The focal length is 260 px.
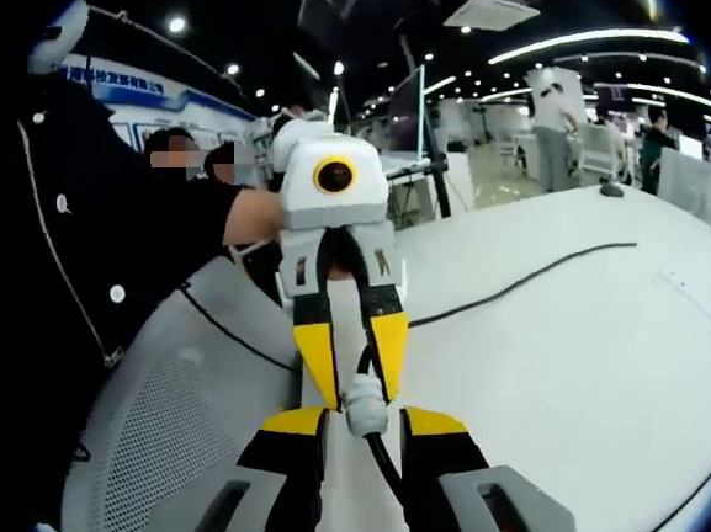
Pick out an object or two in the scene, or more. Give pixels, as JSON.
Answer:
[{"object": "blue banner", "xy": [152, 95]}]

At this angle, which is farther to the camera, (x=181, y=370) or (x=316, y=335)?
(x=181, y=370)

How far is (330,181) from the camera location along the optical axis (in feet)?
0.549

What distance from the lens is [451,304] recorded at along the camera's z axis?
328 millimetres

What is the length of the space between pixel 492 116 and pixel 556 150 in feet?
8.646

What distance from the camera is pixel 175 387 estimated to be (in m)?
0.180

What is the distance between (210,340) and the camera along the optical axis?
245 mm

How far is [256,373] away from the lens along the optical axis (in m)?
0.262

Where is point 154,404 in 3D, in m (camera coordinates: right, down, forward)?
(-0.176, 0.118, 0.152)

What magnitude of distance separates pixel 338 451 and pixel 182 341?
189 mm

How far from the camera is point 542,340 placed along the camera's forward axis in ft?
0.718

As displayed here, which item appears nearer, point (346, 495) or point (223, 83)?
point (346, 495)

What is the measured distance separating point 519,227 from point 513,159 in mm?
4219

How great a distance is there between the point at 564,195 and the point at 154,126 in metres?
3.150

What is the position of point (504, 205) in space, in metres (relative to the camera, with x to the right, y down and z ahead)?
(0.396, -0.168, 0.602)

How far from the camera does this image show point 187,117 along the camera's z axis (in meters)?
2.289

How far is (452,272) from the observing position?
39.6 centimetres

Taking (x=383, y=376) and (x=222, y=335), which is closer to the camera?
(x=383, y=376)
